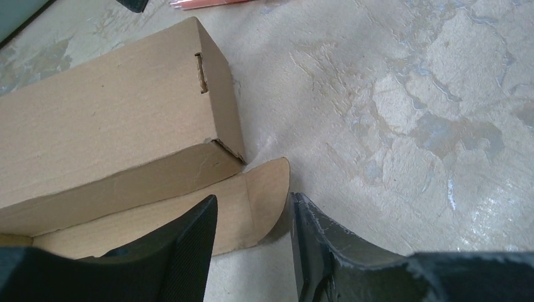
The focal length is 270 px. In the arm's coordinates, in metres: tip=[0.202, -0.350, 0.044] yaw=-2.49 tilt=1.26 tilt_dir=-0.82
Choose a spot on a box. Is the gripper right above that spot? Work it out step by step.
Box: at (121, 138)
Going straight down, the gripper lands at: (267, 205)
Gap right in the image ≈ -0.075 m
Gap up in the image ≈ 0.033 m
Image right, in the arm's axes = (cos(yaw), sin(yaw)) = (cos(-2.49), sin(-2.49)) = (-0.795, -0.606)
Image up, in the arm's axes = (-sin(yaw), cos(yaw)) = (0.606, -0.795)
Move = gap right * image right + gap up * image up = -0.075 * (-0.795, -0.606) + 0.033 * (0.606, -0.795) = (0.080, 0.019) m
New position = tip + move = (0.202, -0.350) + (0.080, 0.019) = (0.282, -0.331) m
Distance to move = sqrt(0.080^2 + 0.019^2) = 0.082 m
Lined up (within 0.02 m)? 0.082 >= 0.02, so no
